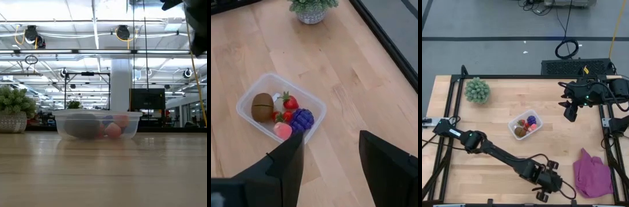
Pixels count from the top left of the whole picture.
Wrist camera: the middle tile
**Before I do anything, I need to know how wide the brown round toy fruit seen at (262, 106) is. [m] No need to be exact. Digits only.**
0.05

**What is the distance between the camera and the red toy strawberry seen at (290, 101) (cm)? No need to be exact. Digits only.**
43

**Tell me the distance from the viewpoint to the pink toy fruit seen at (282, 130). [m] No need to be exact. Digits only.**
0.38

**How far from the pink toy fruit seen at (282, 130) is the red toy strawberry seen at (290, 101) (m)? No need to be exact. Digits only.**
0.08

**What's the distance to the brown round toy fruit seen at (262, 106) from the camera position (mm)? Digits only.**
403

